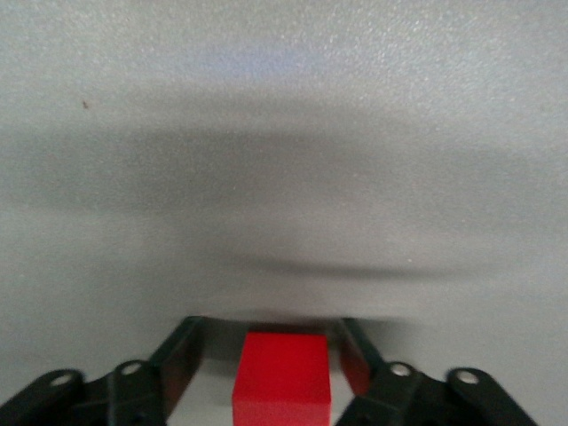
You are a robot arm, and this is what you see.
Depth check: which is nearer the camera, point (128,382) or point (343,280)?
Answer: point (128,382)
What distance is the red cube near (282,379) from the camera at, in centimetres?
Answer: 12.3 cm
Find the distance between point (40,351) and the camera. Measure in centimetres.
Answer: 15.3 cm
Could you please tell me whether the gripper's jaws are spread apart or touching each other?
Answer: Spread apart
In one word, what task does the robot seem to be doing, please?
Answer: Grasping
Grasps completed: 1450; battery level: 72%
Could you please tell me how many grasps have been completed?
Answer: 1450 grasps
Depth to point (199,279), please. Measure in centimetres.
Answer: 14.1 cm
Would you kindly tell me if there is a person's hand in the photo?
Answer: No, there is no hand in the photo.
